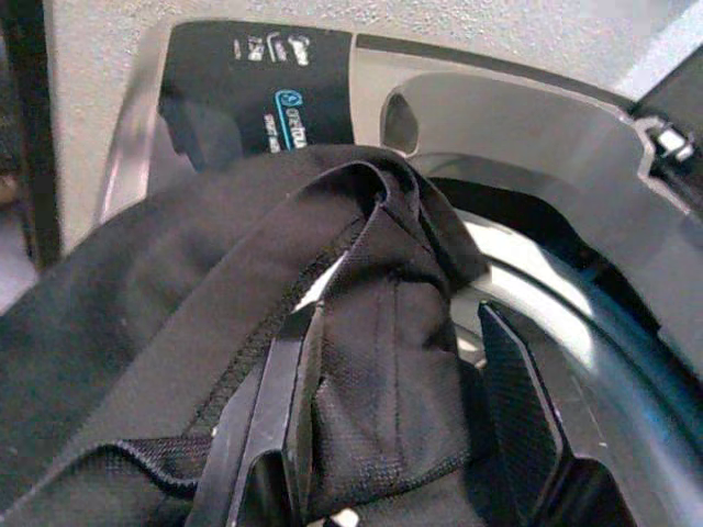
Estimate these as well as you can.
Q1. Is the spot at pixel 59,435 less than 20 cm away from where the picture was taken? Reply YES or NO.
A1. YES

Q2. Is the spot at pixel 60,432 less than 18 cm away from where the picture was taken? Reply YES or NO.
A2. YES

Q3. Is the spot at pixel 551,127 less than 62 cm away from where the picture was taken? Reply YES or NO.
A3. YES

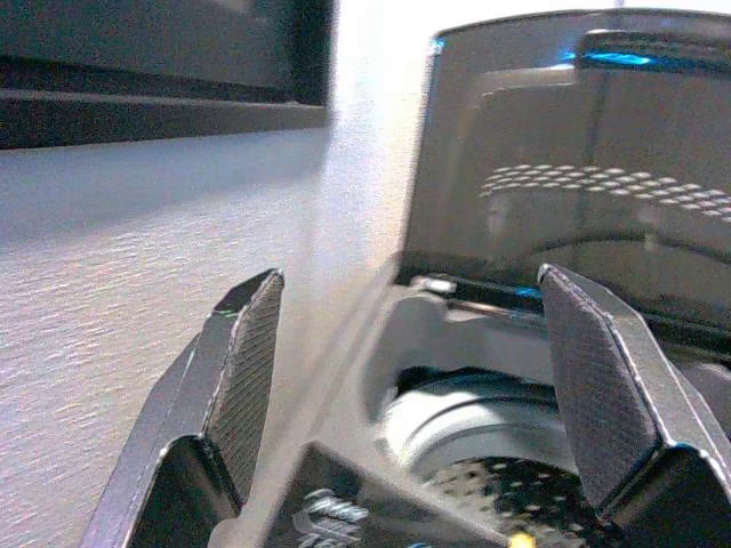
Q4. Is the spot at pixel 391,23 less than 42 cm away from where the picture was taken? Reply YES or NO.
A4. NO

Q5. Is the spot at pixel 242,236 less than 100 cm away from where the picture was taken? Reply YES or NO.
A5. YES

Q6. Is the spot at pixel 422,264 less than 120 cm away from where the picture was taken? Reply YES or NO.
A6. YES

